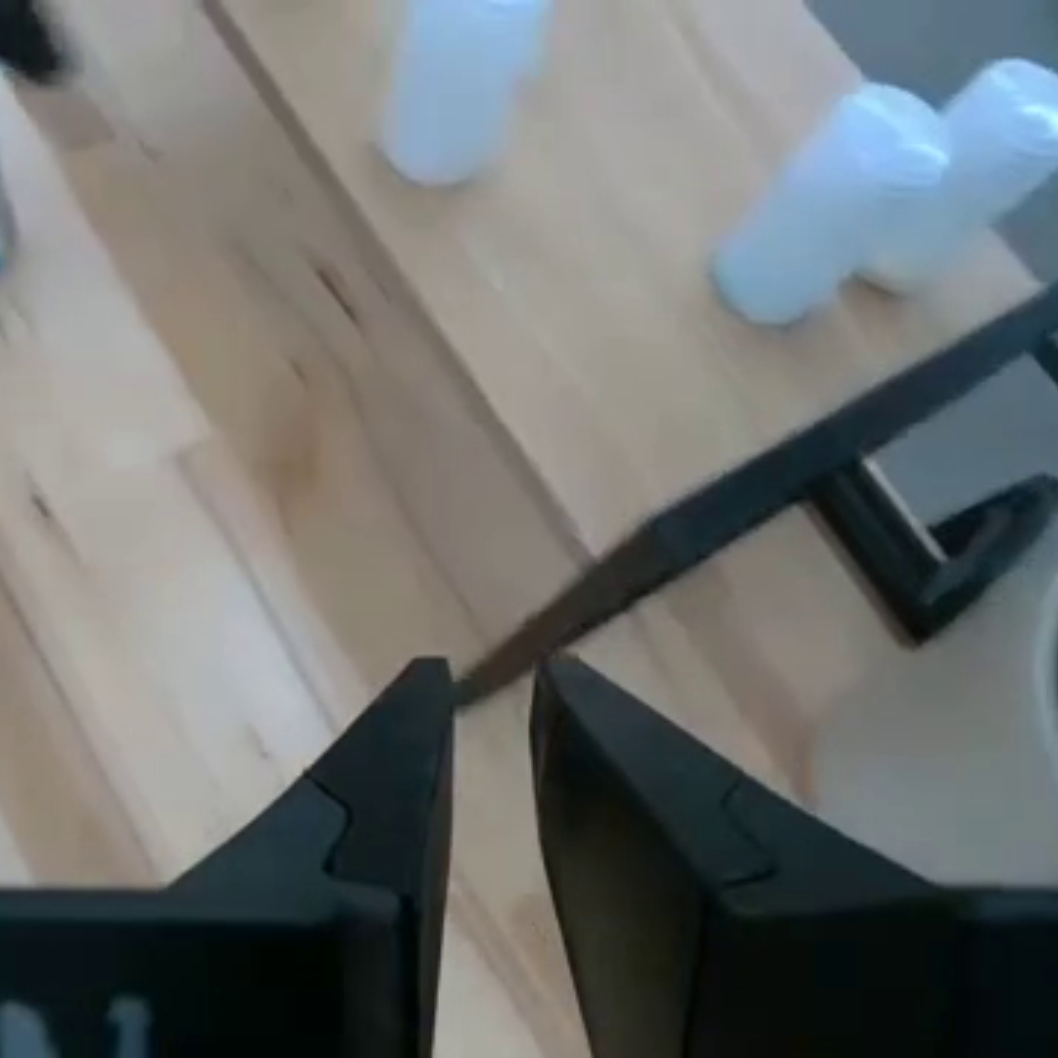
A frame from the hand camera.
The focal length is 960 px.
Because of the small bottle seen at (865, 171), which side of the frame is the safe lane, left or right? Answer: Left
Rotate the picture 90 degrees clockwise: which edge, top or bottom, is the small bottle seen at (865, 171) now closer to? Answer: Bottom
